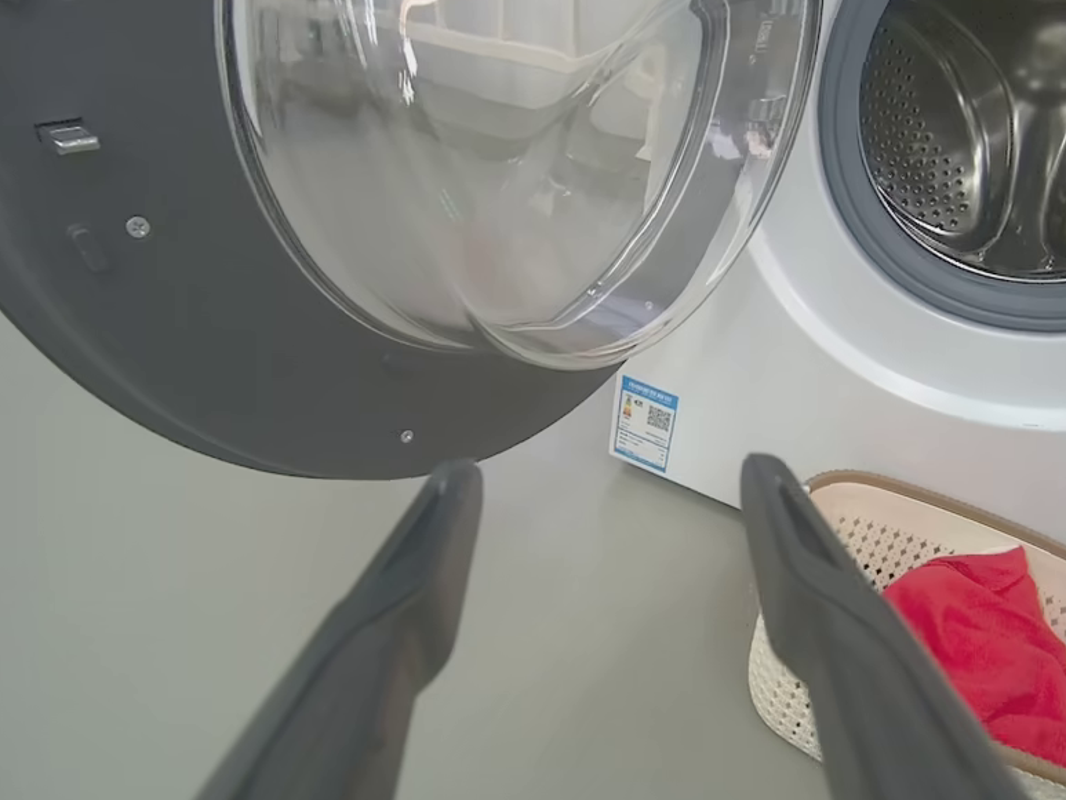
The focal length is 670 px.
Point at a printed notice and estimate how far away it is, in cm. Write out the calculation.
Position in the image: (643, 404)
Edges: (636, 462), (650, 387)
Span in pixels = sqrt((650 - 636)**2 + (462 - 387)**2) = 76 px
True span ~ 8.7 cm
Depth = focal length * true span / span in pixels = 670 * 8.7 / 76 = 76.7 cm
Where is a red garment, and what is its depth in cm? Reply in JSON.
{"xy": [961, 597], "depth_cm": 57.0}
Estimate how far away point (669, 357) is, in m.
0.690
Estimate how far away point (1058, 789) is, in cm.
42.6
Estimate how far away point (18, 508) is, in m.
0.576
